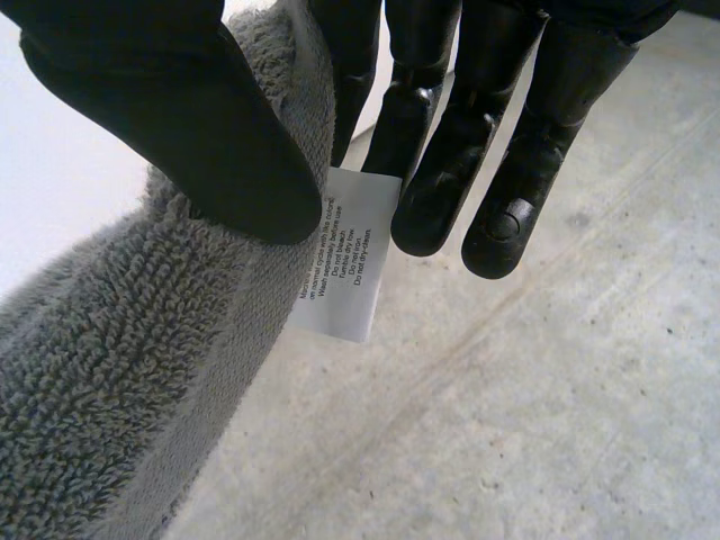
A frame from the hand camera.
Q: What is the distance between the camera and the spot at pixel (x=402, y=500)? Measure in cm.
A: 65 cm
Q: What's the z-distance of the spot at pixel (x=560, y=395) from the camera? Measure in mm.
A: 697 mm
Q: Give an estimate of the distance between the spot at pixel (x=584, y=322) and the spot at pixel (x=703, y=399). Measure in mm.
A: 193 mm
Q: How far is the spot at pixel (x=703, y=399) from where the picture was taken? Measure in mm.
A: 657 mm
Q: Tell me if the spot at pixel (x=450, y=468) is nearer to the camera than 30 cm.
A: no
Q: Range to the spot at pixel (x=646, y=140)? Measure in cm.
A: 96 cm
